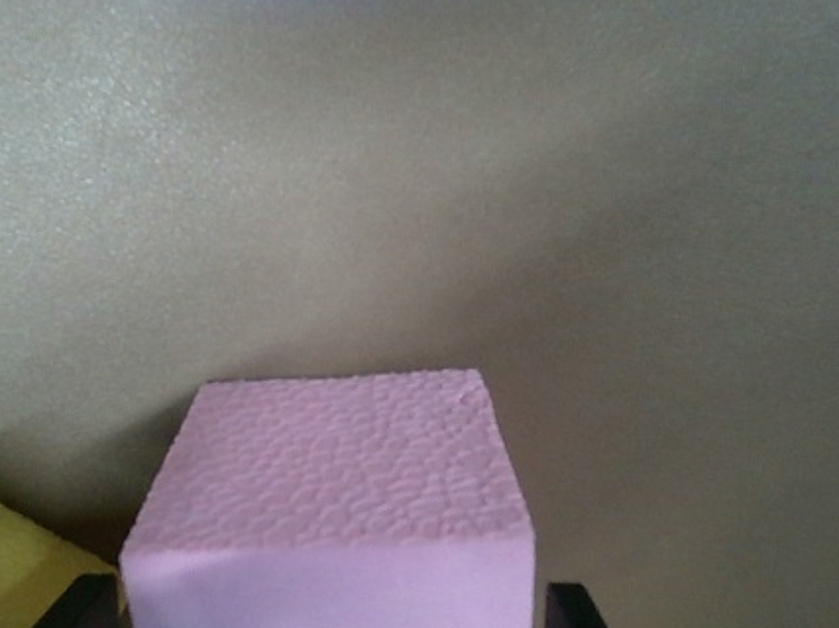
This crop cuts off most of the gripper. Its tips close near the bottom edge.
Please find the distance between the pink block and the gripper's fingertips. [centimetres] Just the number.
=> 6.3
